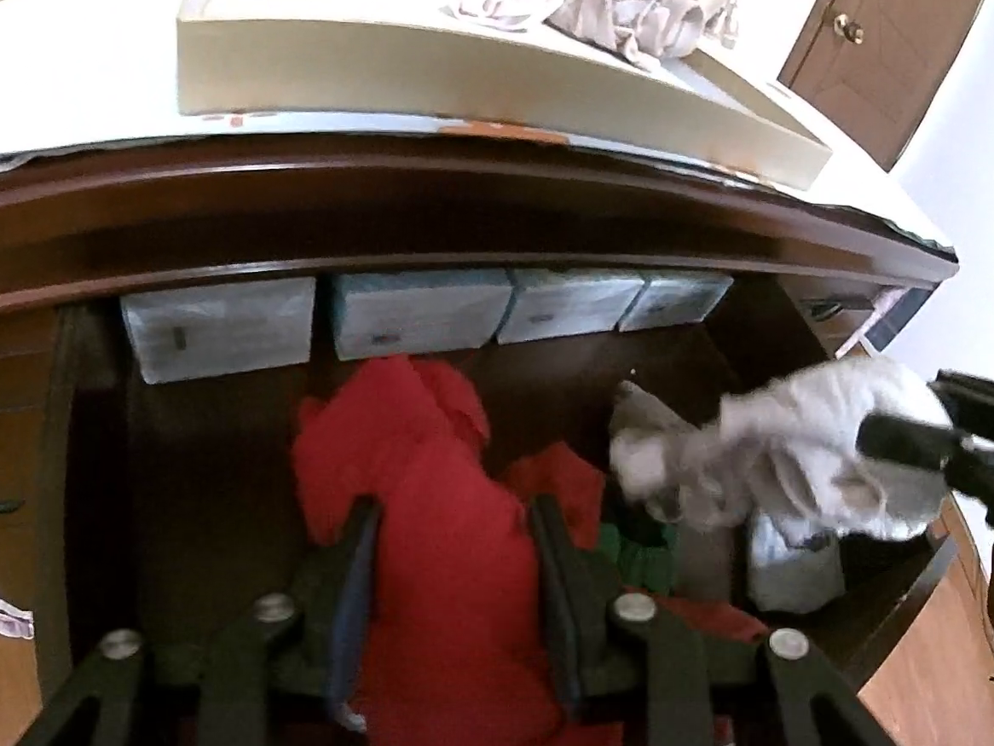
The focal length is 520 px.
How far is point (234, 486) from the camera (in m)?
0.226
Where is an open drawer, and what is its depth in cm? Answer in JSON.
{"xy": [95, 478], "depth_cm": 16.2}
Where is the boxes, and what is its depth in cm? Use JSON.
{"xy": [419, 312], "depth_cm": 27.3}
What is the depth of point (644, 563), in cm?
21.2
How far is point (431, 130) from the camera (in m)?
0.143
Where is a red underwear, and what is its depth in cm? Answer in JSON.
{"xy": [462, 615], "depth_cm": 10.2}
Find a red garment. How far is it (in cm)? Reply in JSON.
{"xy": [462, 563], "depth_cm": 10.6}
